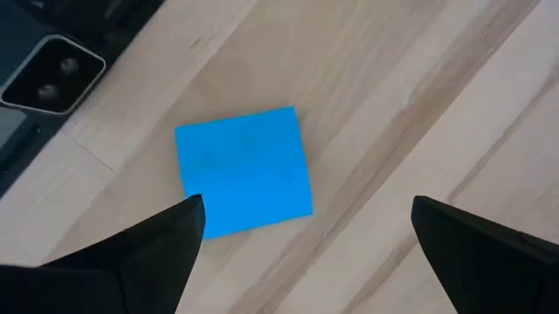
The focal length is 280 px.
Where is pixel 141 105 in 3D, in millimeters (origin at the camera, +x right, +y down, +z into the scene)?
(-88, -34, 177)

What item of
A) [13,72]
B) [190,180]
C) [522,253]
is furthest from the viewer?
[190,180]

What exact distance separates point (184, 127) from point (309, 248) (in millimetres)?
112

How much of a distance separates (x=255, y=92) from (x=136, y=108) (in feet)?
0.247

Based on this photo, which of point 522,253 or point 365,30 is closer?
point 522,253

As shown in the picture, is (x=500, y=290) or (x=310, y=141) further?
(x=310, y=141)

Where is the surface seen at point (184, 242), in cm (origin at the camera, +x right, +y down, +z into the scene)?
(-3.0, 2.6, 8.8)

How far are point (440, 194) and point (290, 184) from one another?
10.4cm

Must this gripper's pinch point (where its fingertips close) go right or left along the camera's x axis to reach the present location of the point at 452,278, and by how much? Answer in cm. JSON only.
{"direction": "right", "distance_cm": 4.1}

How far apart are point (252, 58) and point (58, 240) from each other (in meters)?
0.171

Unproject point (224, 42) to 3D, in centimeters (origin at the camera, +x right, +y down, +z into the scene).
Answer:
(-3.5, -7.3, 17.7)

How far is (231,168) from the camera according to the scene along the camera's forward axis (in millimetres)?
175

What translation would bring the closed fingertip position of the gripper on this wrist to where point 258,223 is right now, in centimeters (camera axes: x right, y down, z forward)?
(-2.4, 2.3, 7.0)

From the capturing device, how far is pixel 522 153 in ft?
0.631

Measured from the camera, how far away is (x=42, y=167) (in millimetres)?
176

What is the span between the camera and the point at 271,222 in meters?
0.180

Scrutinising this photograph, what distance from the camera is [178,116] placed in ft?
0.586

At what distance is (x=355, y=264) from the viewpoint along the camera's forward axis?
0.630ft

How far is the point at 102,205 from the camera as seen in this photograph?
18.0cm

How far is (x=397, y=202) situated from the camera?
0.190 meters

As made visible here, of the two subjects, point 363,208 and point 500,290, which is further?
point 363,208

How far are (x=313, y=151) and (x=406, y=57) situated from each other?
0.087 m

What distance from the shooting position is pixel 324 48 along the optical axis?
0.180m

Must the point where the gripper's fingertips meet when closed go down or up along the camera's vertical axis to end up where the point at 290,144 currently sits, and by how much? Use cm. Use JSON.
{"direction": "up", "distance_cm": 2.7}

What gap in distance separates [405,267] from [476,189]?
7.2 centimetres

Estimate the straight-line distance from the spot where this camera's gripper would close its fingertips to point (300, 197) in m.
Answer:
0.070

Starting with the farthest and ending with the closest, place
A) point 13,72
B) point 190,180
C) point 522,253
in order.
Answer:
point 190,180, point 13,72, point 522,253
